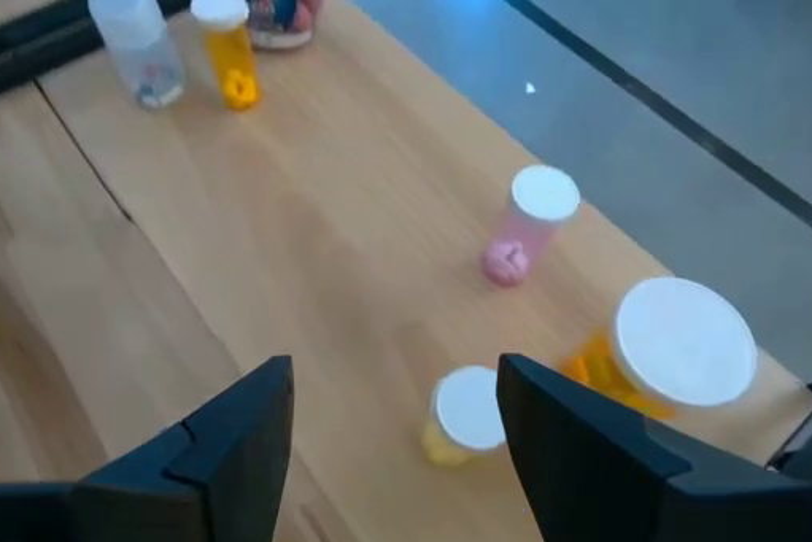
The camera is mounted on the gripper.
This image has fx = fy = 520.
Operator: Estimate depth: the pink bottle seen at x=544, y=201. Report lengths in m.
Robot: 0.198 m
Operator: how wide is the white lid seen at x=685, y=350, more than 0.1 m?
Robot: no
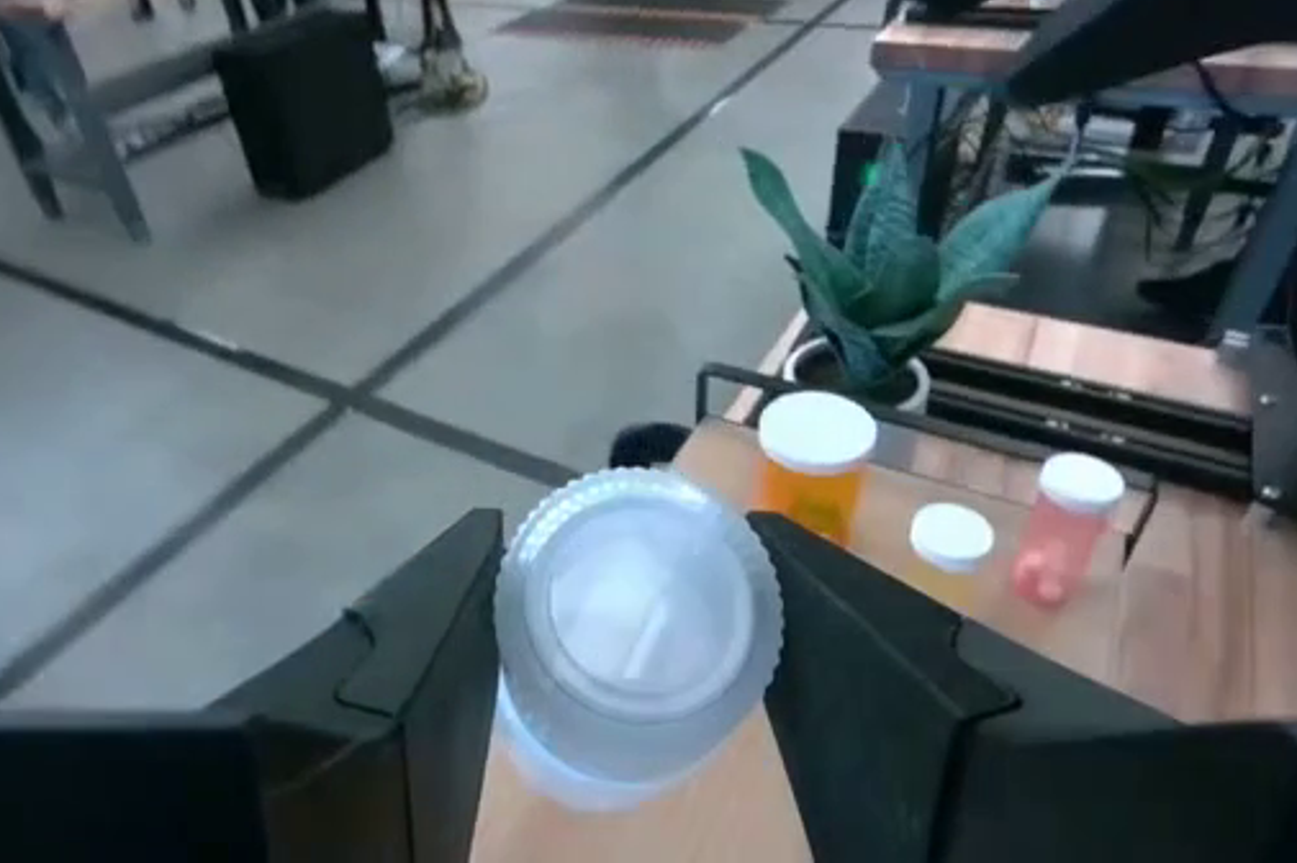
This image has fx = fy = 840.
Operator: Estimate depth: the pink bottle. Report lengths in m.
Robot: 0.301 m
Operator: how wide is the pink bottle, more than 0.01 m?
Robot: yes
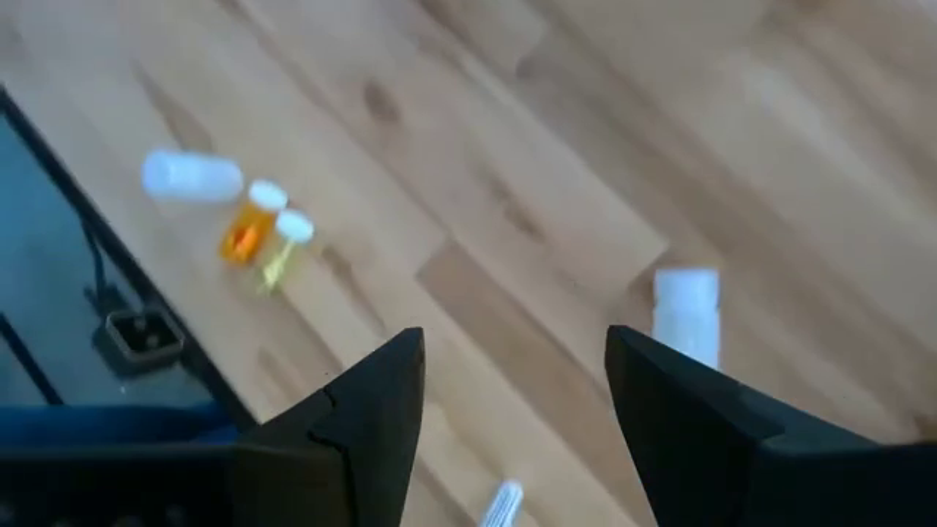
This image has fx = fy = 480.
Operator: Estimate depth: the small yellow vial seen at x=249, y=232. Report lengths in m.
Robot: 0.358 m
Operator: how wide is the small yellow vial seen at x=249, y=232, more than 0.01 m?
Robot: yes
